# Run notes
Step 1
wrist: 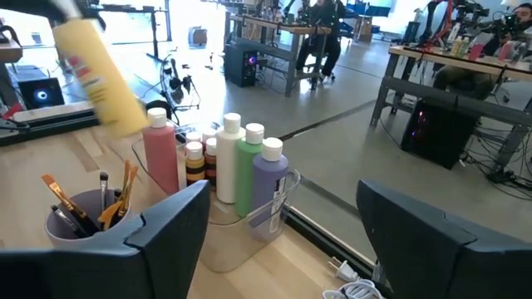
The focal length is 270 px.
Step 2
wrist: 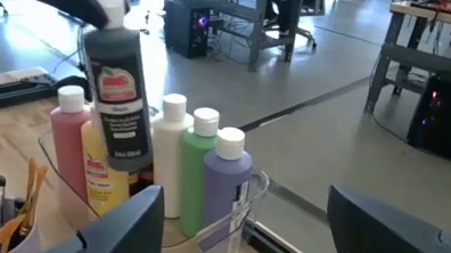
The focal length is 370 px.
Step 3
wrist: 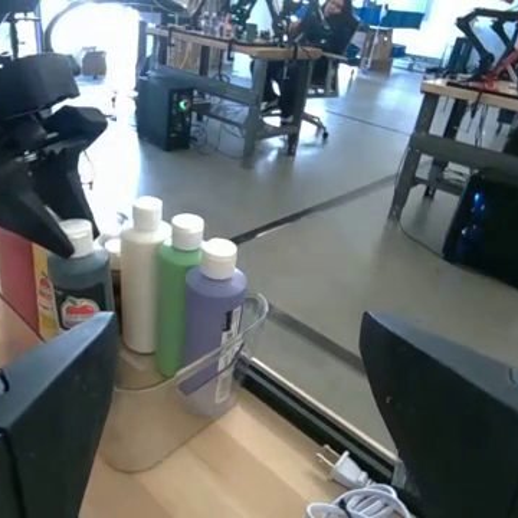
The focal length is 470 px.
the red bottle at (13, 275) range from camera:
17.1 inches.
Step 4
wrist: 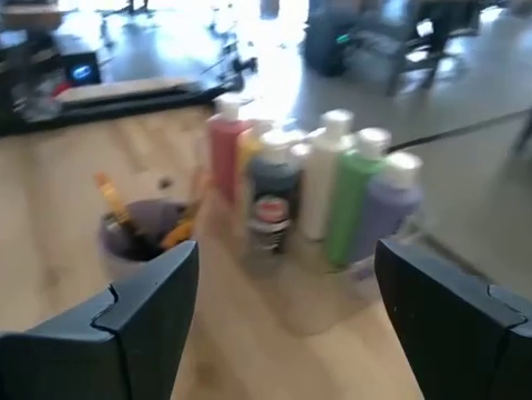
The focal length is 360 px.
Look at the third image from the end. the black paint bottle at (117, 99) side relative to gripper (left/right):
Left.
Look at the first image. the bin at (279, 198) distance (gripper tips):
10.8 inches.
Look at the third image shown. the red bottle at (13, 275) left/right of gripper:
Left.
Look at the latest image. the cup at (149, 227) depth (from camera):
12.4 inches.
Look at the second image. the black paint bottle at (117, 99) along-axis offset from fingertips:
8.4 inches.
